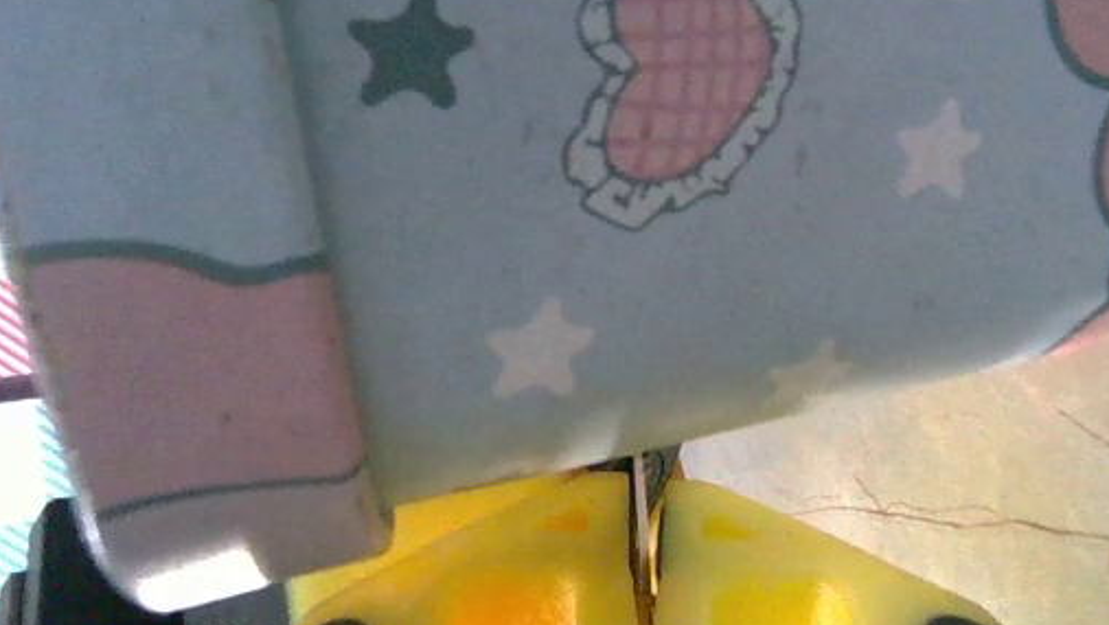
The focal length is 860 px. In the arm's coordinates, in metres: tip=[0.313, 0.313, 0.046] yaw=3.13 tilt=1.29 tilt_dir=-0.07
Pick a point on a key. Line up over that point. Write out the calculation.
Key: pixel (645, 487)
Going straight down, the gripper lands at: (930, 461)
Error right in the picture ~ 0.005 m, ignoring height (the point only appears left of the landing spot because of the viewpoint)
Error up in the picture ~ 0.009 m, ignoring height (the point only appears below the landing spot because of the viewpoint)
Picture right, in the arm's axes = (cos(yaw), sin(yaw)) = (cos(3.13), sin(3.13)) = (-1.000, 0.012)
Picture up, in the arm's axes = (-sin(yaw), cos(yaw)) = (-0.012, -1.000)
Move = error right * picture right + error up * picture up = 0.005 * (-1.000, 0.012) + 0.009 * (-0.012, -1.000) = (-0.005, -0.009) m
New position = tip + move = (0.313, 0.313) + (-0.005, -0.009) = (0.308, 0.304) m
Length of the move = sqrt((-0.005)**2 + (-0.009)**2) = 0.010 m
Lined up to begin with (within 0.02 m)? 0.010 < 0.02, so yes
